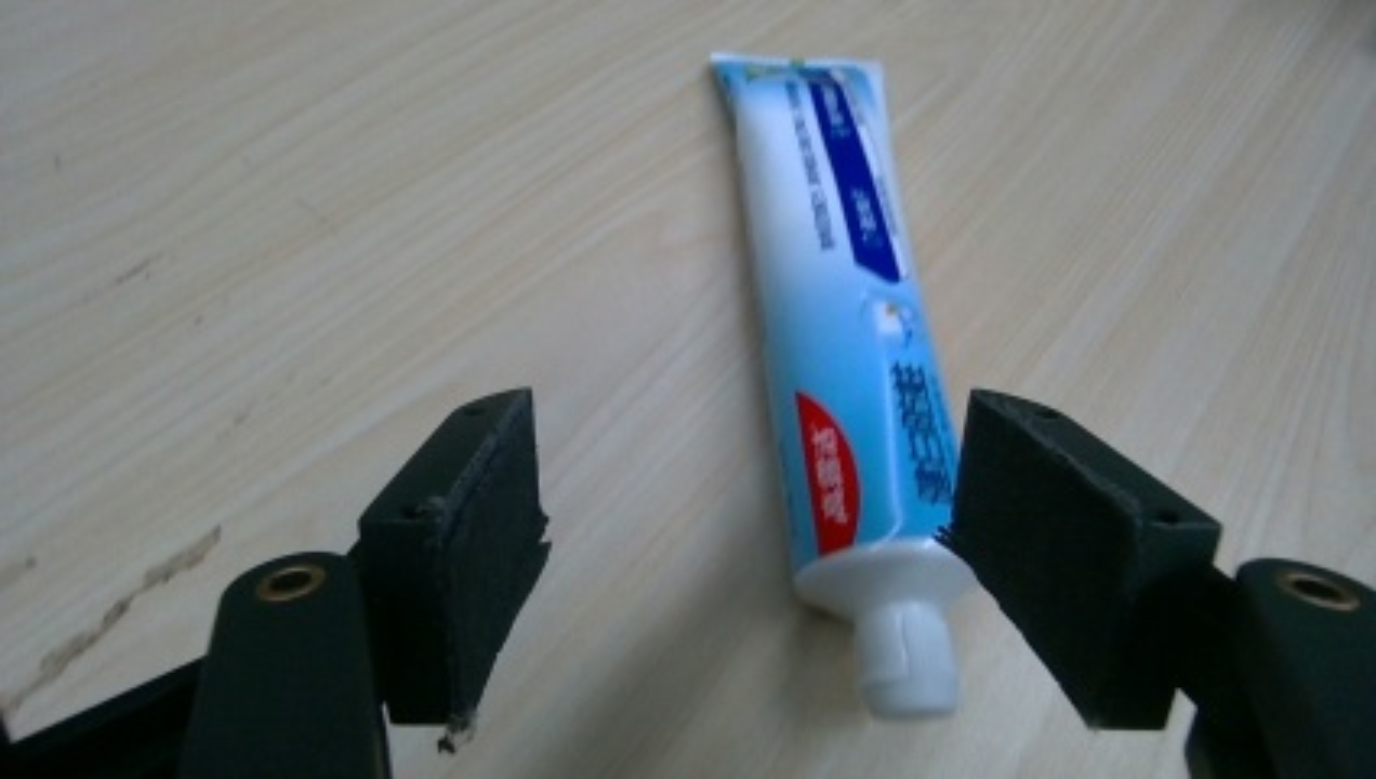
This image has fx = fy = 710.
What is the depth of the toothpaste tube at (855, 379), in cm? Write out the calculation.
Real span ≈ 3.5 cm
Opposite edges: (771, 393), (935, 367)
Span in the image = √((935 - 771)² + (393 - 367)²) = 166 px
Distance = focal length · real span / span in the image = 710 · 3.5 / 166 = 15.0 cm
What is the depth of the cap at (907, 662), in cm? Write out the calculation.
Real span ≈ 1.9 cm
Opposite edges: (907, 602), (907, 715)
Span in the image = 715 - 602 = 113 px
Distance = focal length · real span / span in the image = 710 · 1.9 / 113 = 11.9 cm
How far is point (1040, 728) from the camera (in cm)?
14.6
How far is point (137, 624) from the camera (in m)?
0.142
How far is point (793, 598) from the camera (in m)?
0.155
